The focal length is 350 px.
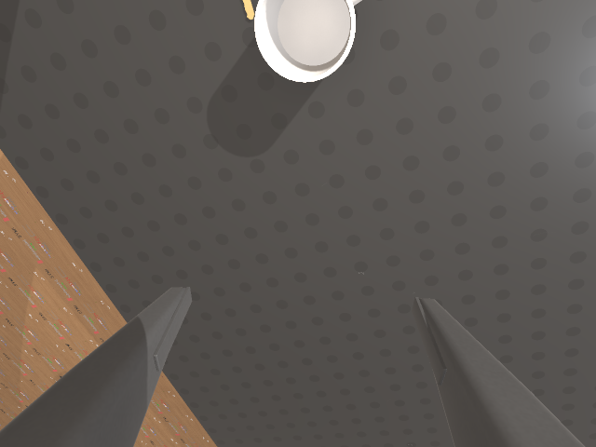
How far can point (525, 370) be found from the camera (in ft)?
1.584

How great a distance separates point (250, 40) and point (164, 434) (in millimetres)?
2524

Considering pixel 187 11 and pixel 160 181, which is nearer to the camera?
pixel 187 11

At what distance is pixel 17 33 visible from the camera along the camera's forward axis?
34.0 centimetres

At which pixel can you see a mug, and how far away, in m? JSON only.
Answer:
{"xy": [304, 35], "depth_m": 0.308}

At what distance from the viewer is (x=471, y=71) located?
12.19 inches

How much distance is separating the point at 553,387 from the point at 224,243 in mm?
497

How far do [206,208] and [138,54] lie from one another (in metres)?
0.169

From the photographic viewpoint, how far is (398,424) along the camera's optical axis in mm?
578

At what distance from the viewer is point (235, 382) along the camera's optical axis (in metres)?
0.574

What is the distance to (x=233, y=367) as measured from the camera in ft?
1.823

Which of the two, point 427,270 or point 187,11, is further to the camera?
point 427,270

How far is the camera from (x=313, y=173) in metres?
0.376

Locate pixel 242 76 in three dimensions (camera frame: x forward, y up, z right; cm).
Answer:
(33.5, 14.0, -5.3)

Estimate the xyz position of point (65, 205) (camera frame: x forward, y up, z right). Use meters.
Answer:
(0.436, 0.023, -0.288)

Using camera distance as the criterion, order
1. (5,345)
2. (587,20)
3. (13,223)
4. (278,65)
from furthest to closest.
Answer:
(5,345)
(13,223)
(587,20)
(278,65)

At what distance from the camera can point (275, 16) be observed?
0.949 feet

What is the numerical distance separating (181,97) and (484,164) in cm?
31.0
